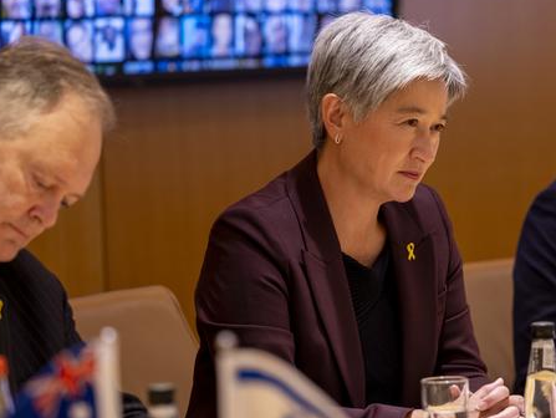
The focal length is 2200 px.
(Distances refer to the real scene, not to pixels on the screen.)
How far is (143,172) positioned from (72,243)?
0.38 metres

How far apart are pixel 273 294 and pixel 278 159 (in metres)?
2.78

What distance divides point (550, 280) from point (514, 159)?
2.34m

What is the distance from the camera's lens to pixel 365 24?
4894mm

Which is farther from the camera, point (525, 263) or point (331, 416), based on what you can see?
point (525, 263)

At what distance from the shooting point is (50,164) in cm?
371

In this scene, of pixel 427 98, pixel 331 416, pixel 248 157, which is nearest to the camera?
pixel 331 416

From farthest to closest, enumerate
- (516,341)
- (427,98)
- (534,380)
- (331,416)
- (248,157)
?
(248,157) > (516,341) > (427,98) > (534,380) > (331,416)

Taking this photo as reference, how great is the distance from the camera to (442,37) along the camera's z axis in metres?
8.10

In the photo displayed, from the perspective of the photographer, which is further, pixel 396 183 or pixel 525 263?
pixel 525 263

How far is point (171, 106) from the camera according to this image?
23.0 feet

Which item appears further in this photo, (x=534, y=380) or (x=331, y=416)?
(x=534, y=380)

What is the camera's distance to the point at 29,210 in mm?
3754

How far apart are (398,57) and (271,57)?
2380 millimetres

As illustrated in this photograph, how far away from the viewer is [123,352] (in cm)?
538

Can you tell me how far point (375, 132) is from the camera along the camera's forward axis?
489cm

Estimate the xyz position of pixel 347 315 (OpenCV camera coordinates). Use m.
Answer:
(0.15, 0.23, 4.80)

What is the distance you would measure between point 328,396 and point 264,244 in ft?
1.17

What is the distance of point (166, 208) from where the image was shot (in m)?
7.09

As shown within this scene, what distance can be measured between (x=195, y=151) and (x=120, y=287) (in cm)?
54

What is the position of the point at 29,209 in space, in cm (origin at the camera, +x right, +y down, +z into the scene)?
(-42, 0, 375)

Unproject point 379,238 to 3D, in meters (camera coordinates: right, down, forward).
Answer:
(0.24, 0.07, 5.15)

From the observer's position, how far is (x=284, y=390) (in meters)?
2.65
